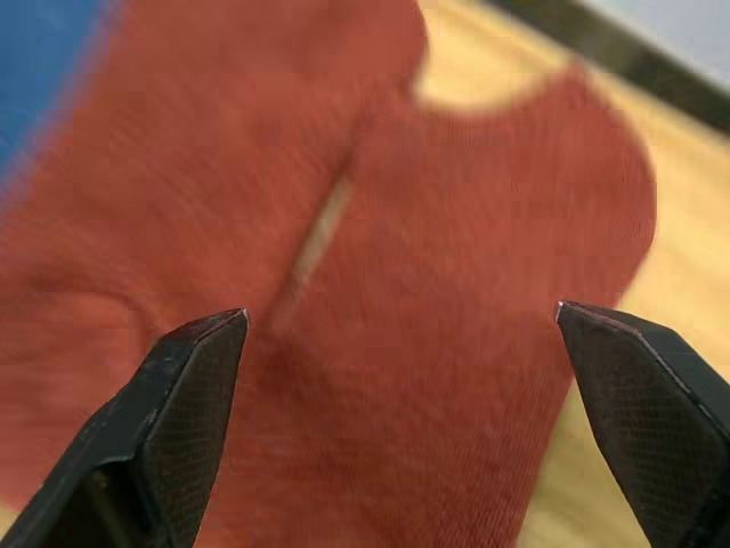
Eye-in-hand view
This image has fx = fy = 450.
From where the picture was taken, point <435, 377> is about 0.107 meters away.
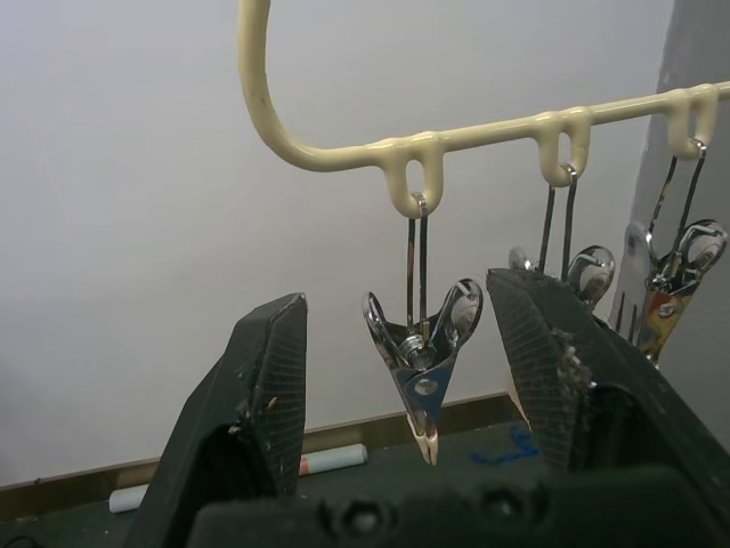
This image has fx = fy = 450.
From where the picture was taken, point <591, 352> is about 0.068 meters away.
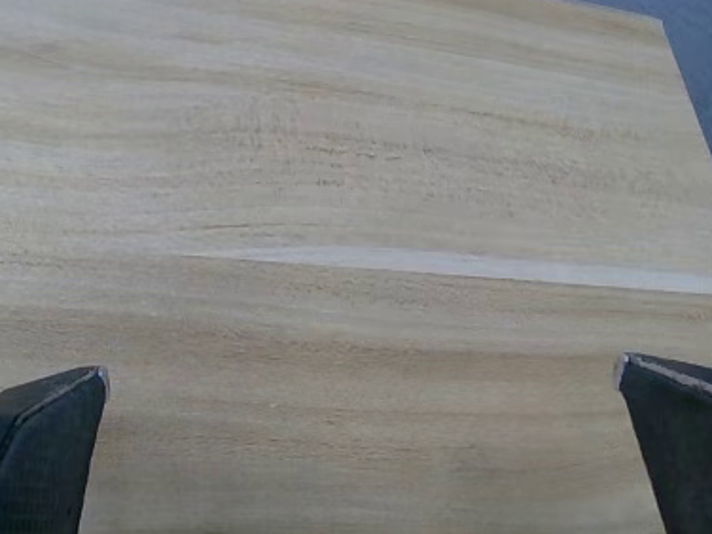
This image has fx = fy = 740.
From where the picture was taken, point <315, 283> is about 0.138 meters away.
